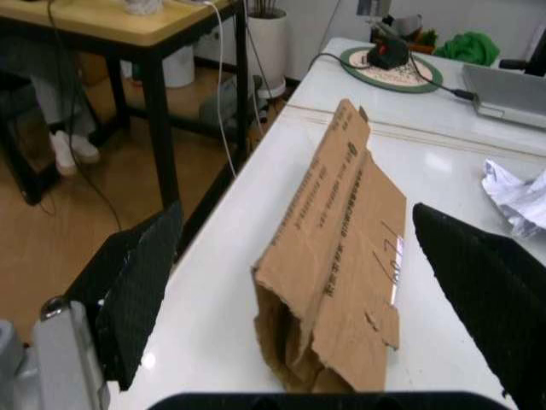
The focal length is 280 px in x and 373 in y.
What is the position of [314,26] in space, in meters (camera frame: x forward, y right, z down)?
(2.277, 0.349, -1.112)

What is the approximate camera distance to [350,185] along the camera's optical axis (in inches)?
9.18

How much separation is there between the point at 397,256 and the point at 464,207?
13.5cm

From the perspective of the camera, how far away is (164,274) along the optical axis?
0.102 m

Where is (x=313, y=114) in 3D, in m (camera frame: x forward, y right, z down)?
(0.443, 0.066, -0.109)

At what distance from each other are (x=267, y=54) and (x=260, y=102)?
0.271 metres

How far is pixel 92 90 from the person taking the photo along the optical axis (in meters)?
2.279

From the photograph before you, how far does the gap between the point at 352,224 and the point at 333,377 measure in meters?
0.095

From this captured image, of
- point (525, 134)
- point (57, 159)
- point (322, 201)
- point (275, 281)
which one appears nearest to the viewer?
point (275, 281)

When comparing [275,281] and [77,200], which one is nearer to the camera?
[275,281]

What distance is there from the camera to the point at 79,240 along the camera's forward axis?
50.88 inches

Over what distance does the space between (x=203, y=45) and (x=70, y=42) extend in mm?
1924

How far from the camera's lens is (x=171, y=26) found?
85.3 centimetres

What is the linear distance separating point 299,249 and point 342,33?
2.366 m

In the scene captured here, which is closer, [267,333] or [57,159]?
[267,333]

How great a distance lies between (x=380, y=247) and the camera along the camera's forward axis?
0.238 meters

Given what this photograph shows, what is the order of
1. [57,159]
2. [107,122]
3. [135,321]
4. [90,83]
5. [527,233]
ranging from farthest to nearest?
[90,83]
[107,122]
[57,159]
[527,233]
[135,321]

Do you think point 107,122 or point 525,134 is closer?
point 525,134

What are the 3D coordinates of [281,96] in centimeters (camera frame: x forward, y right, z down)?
(236.4, 7.7, -69.7)

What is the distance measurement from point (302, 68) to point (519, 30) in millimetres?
1503

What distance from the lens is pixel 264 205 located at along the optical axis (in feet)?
0.989

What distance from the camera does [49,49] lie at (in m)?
1.212

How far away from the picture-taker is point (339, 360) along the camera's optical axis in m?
0.161
